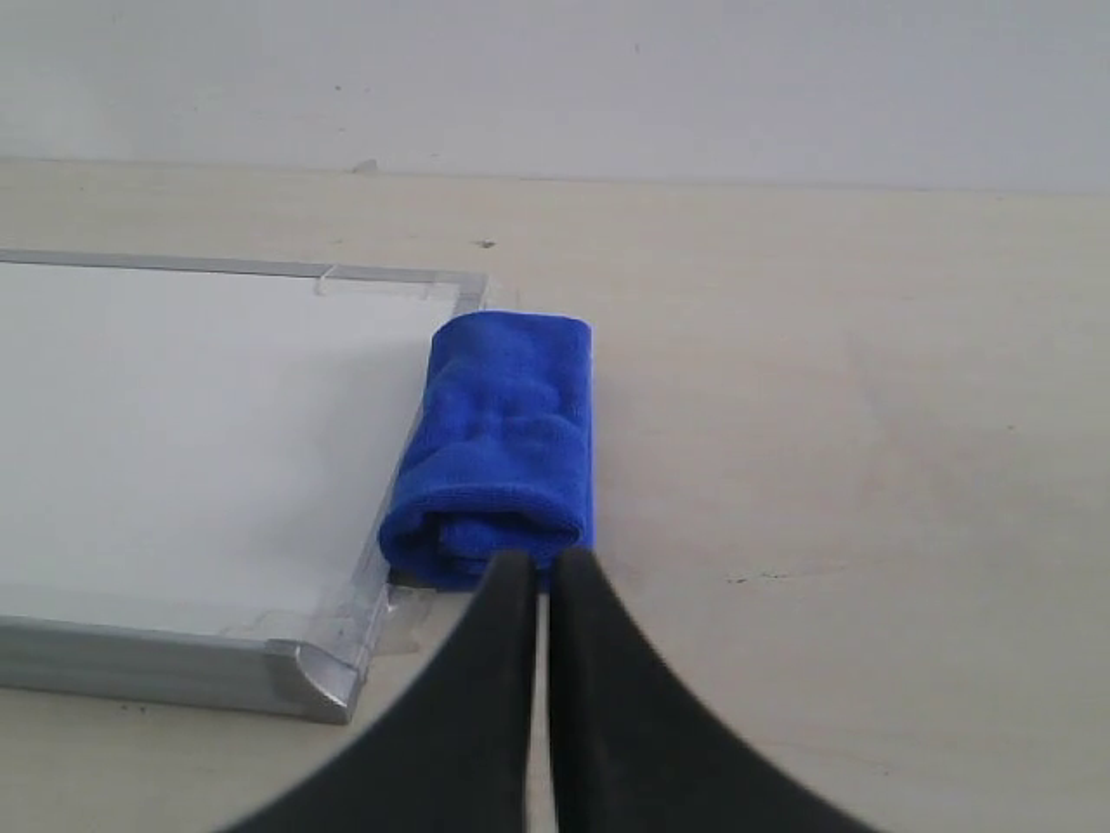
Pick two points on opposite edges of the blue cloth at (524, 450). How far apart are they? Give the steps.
Physical size ≈ 8.1 cm
Edges: (404, 450), (594, 450)
Size in the image = 594 - 404 = 190 px
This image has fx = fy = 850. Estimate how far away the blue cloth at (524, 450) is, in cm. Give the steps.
Distance = focal length · physical size / size in the image = 850 · 8.1 / 190 = 36.2 cm
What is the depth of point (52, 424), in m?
0.419
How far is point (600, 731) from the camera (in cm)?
7.5
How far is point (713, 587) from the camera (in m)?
0.335
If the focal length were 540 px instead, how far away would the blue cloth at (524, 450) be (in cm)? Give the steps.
Distance = focal length · physical size / size in the image = 540 · 8.1 / 190 = 23.0 cm
